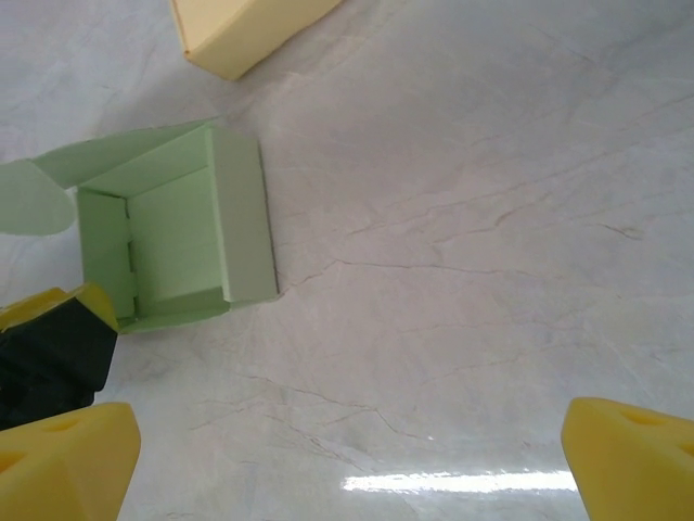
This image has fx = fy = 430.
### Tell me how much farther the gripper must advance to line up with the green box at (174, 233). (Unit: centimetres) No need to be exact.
23

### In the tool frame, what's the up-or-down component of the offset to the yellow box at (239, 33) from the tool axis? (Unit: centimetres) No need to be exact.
8 up

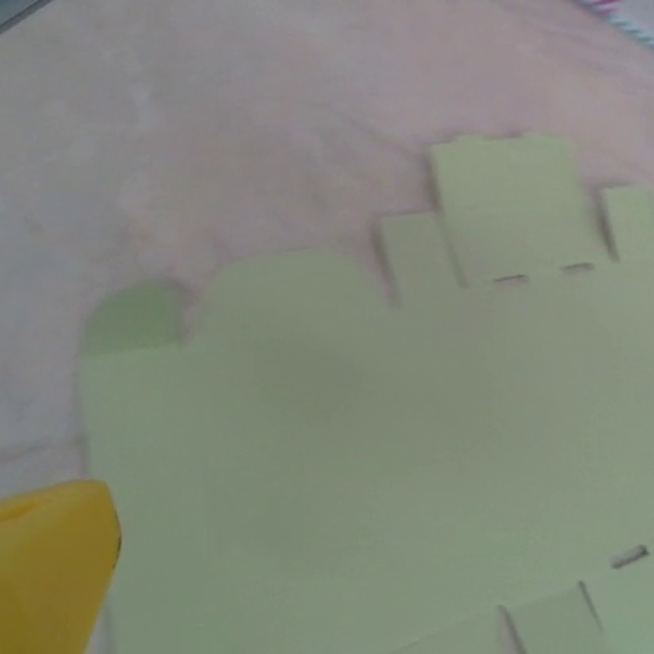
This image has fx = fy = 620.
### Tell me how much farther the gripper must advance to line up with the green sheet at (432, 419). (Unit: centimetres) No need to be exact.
16

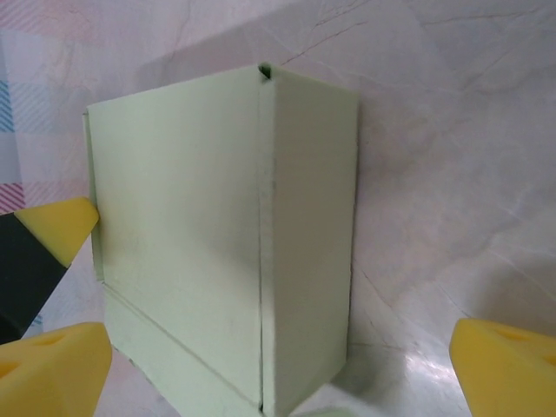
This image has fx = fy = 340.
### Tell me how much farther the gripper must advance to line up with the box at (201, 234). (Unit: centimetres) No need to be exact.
3

